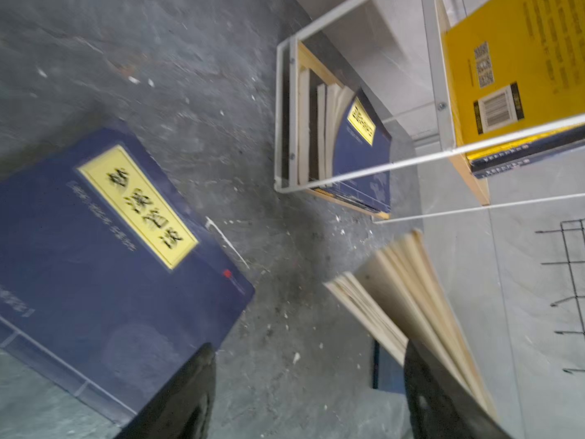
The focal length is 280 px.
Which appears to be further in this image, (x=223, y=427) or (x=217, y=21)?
(x=217, y=21)

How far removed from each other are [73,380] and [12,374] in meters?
0.029

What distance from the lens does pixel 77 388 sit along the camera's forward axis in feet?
0.620

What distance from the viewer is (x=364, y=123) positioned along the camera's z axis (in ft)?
1.266

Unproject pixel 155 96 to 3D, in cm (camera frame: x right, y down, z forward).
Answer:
(-12.1, -10.3, 25.1)

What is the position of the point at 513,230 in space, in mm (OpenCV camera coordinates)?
(629, 29, 745)

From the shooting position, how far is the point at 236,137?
1.032 ft

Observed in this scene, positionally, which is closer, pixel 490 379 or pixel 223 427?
pixel 223 427

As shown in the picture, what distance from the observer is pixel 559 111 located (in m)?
0.205

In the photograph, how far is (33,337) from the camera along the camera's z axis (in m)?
0.177

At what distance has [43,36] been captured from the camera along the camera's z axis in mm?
196

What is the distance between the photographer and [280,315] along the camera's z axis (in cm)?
33.7

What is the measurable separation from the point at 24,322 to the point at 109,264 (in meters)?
0.048

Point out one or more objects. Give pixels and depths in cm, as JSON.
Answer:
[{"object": "yellow label", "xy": [139, 207], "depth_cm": 21.9}]

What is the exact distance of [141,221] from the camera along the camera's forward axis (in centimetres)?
22.0

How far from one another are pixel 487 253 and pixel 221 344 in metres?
0.828

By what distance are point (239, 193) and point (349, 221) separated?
243 millimetres

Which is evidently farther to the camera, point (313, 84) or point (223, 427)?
point (313, 84)
